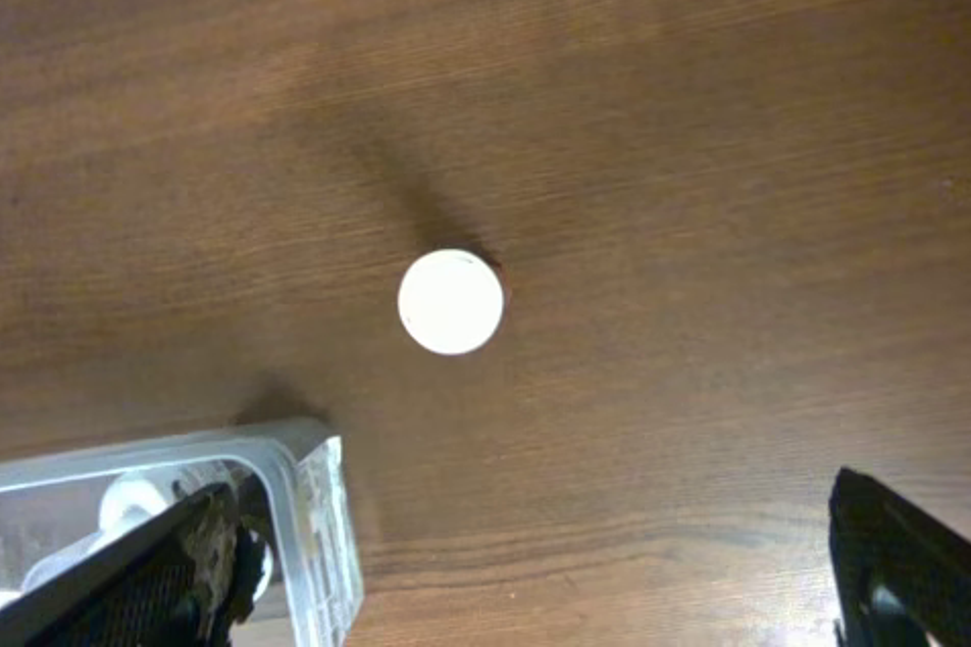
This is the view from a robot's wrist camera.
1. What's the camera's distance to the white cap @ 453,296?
About 22.1 cm from the camera.
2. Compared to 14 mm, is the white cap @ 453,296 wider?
yes
